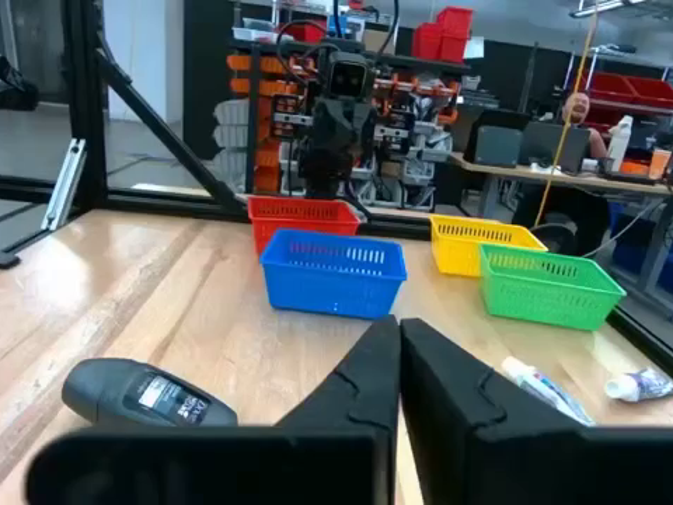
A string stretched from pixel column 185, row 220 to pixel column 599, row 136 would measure 2.02 m.
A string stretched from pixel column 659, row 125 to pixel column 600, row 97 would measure 0.33 m.
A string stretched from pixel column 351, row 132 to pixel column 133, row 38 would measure 3.75 m.
